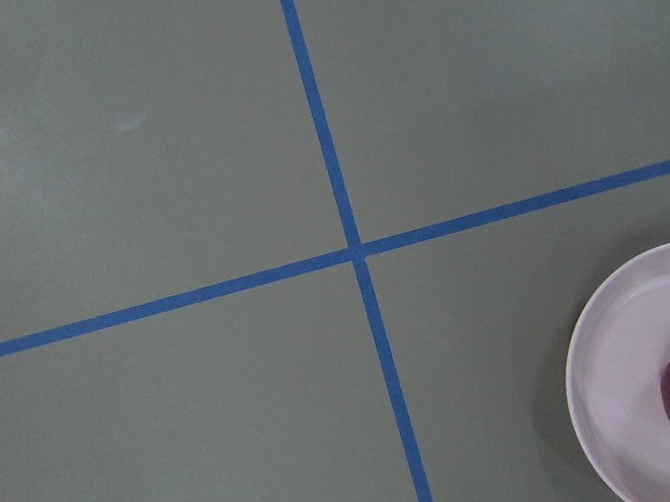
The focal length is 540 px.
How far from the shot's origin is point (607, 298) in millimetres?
383

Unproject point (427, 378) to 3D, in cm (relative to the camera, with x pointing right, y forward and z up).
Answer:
(6.9, 40.1, -9.5)

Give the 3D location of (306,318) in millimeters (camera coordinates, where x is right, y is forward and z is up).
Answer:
(-21, 407, -51)

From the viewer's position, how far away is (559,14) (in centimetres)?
42.2

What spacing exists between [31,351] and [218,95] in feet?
0.800

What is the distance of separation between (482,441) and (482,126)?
0.778 ft

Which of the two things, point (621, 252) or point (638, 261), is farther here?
point (621, 252)

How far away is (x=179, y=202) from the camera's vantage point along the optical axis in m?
0.418

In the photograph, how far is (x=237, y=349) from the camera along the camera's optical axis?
0.406 meters

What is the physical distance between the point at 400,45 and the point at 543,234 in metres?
0.184

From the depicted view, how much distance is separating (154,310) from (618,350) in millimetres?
346

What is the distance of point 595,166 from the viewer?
41.1 centimetres

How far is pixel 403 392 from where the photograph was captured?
40.0cm

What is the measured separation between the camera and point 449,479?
39.3 centimetres

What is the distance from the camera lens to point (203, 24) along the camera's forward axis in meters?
0.430

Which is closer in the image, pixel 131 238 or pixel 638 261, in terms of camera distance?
pixel 638 261

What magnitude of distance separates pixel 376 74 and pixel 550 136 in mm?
142

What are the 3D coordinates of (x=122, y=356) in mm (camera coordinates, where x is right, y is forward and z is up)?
(-161, 408, -80)

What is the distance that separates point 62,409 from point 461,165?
14.04 inches

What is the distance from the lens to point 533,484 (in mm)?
391
